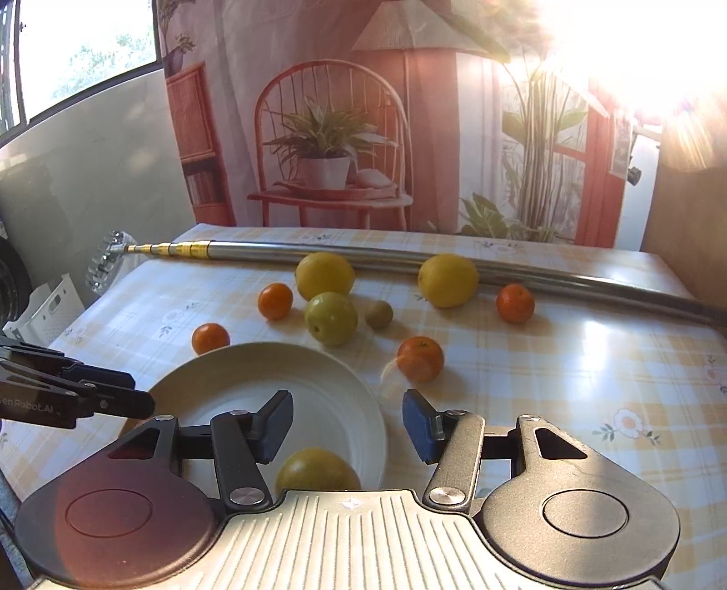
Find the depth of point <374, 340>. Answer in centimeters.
Somewhere near 31.5 centimeters.
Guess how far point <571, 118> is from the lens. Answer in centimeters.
Point <571, 118> sits about 48.7 centimeters away.
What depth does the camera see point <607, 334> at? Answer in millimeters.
The depth is 276 millimeters.
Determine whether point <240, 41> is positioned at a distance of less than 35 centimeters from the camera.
Nope
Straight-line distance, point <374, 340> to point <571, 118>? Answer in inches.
Close to 24.5 inches.
